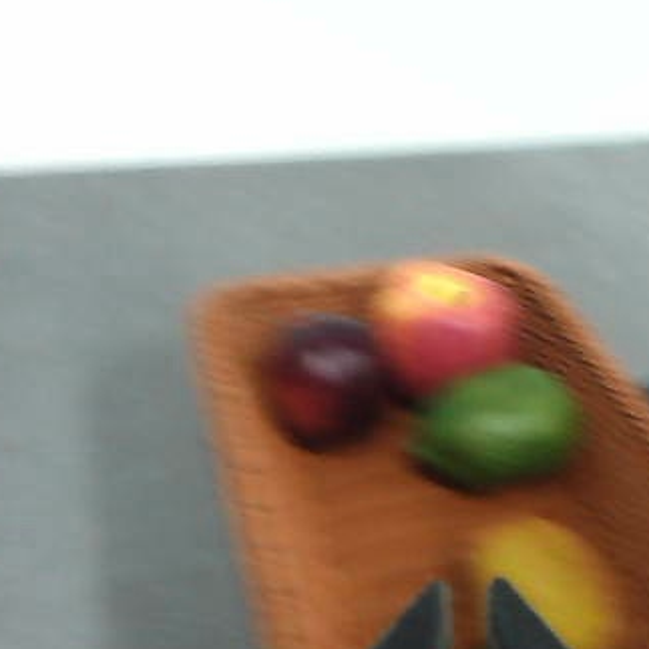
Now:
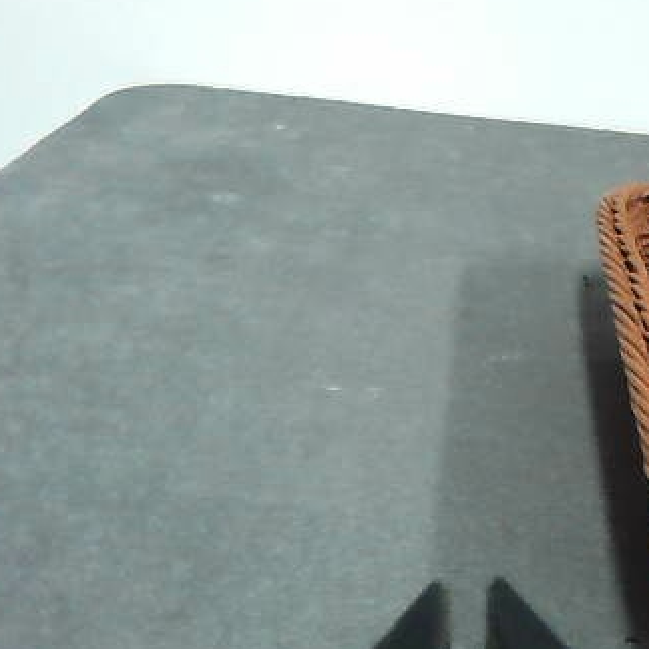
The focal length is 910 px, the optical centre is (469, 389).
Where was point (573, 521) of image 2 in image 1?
[227, 635]
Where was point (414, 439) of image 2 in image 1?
[72, 594]
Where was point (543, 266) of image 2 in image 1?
[163, 355]
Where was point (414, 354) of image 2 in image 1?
[54, 497]
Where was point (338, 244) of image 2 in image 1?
out of view
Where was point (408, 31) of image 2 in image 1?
out of view
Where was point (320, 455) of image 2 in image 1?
out of view
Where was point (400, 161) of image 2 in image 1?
out of view
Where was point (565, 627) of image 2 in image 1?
out of view
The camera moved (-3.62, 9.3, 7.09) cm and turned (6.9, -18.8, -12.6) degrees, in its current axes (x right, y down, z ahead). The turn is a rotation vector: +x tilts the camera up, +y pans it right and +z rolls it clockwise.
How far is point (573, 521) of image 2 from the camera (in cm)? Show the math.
Same point in image 1: (227, 635)
Lens distortion: small
With the camera's turn undone = (227, 635) rotated by (-6.9, 18.8, 12.6) degrees = (467, 717)
Parallax in y = 717 − 521 = 196 px
Pixels from centre = 717 − 389 = 328 px
Depth = (focal length × move down − pixels from centre × move ahead) / parallax = (910 × 9.3 − 328 × 7.09) / 196 = (8463 − 2325.52) / 196 = 6137.48 / 196 = 31.3 cm
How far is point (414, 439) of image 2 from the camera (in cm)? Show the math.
Same point in image 1: (72, 594)
Lens distortion: small
With the camera's turn undone = (72, 594) rotated by (-6.9, 18.8, 12.6) degrees = (341, 633)
Parallax in y = 633 − 439 = 194 px
Pixels from centre = 633 − 389 = 244 px
Depth = (focal length × move down − pixels from centre × move ahead) / parallax = (910 × 9.3 − 244 × 7.09) / 194 = (8463 − 1729.96) / 194 = 6733.04 / 194 = 34.7 cm
